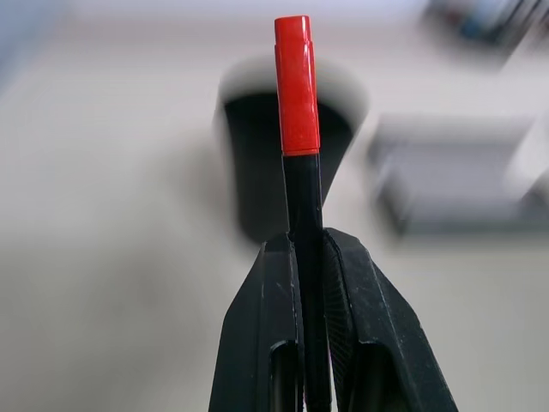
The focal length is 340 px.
If I'm looking through this camera, how far away is the red marker at pixel 298,86? Reply in plain English.

94 mm, roughly.

Depth reading at the spot at pixel 284,257? Reply in plain English.

Maybe 82 mm.

Depth to the spot at pixel 287,308, please. Reply in plain English.

About 64 mm.

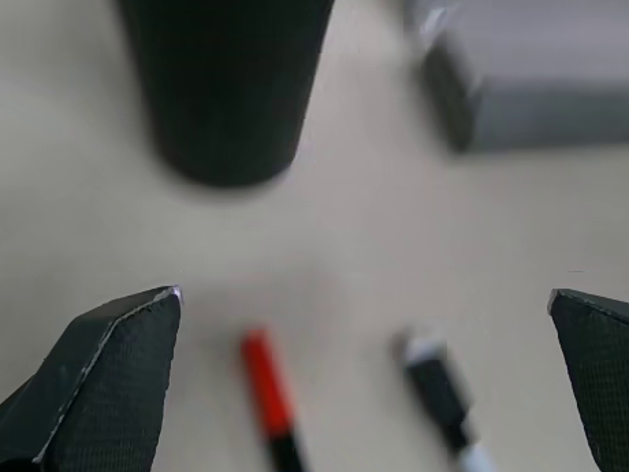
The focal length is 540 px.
If I'm looking through this camera, how far away is the spot at pixel 168,313? Reply in plain English.

97 mm, roughly.

Depth reading at the spot at pixel 335,446? Reply in plain English.

Maybe 161 mm.

Depth to the spot at pixel 376,434, please. Reply in plain English.

About 164 mm.

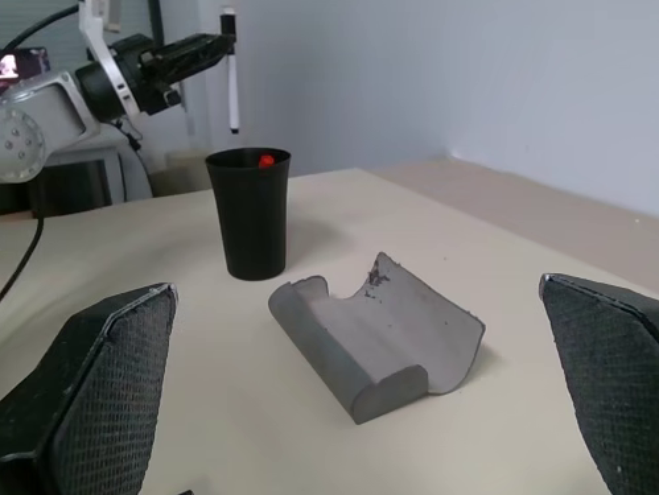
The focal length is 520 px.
If I'm looking through this camera, how far away is the spot at pixel 95,392? Reply in plain English.

64 mm, roughly.

Depth reading at the spot at pixel 114,17? Reply in plain English.

Maybe 429 mm.

Depth to the spot at pixel 601,444, please. Reply in plain English.

About 81 mm.

